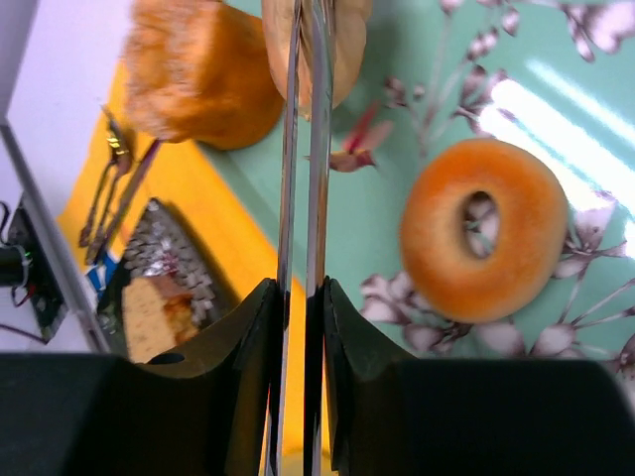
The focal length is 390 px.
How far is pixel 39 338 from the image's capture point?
60.8cm

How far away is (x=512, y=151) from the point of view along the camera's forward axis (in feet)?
0.631

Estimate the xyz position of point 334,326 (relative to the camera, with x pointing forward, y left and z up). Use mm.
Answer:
(96, -4, -20)

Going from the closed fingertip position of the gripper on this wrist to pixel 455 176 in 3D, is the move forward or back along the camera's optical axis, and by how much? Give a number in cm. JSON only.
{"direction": "forward", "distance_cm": 5.1}

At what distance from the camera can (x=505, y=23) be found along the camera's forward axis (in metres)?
0.218

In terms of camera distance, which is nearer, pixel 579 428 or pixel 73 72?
pixel 579 428

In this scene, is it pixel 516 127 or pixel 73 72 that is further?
pixel 73 72

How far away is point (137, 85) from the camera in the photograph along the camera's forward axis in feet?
0.961

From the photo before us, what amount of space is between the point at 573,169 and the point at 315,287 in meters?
0.162

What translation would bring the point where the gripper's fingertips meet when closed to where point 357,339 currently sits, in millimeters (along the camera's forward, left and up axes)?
(-62, -15, -5)

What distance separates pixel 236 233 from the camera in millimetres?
339

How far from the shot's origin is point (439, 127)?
9.49 inches

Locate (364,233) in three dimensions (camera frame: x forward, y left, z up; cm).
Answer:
(27.4, -3.3, 0.7)

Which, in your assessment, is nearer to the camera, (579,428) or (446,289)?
(579,428)

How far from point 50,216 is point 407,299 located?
1.868 feet

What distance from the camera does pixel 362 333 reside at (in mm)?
91

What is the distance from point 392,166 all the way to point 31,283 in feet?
2.058

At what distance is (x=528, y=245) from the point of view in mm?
185

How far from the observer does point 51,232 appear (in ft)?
1.907

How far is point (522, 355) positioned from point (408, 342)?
68 millimetres

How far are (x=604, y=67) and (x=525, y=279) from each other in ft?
0.376

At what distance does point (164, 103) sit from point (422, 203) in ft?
0.615

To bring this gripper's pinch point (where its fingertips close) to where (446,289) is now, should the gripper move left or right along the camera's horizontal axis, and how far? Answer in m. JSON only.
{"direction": "right", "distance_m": 0.075}

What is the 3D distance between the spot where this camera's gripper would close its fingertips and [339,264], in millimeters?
139

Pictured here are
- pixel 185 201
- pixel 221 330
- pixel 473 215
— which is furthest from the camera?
pixel 185 201

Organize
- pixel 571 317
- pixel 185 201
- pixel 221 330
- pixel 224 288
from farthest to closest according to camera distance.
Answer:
1. pixel 185 201
2. pixel 224 288
3. pixel 571 317
4. pixel 221 330

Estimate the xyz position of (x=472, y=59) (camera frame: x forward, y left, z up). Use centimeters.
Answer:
(22.8, -9.2, 10.9)
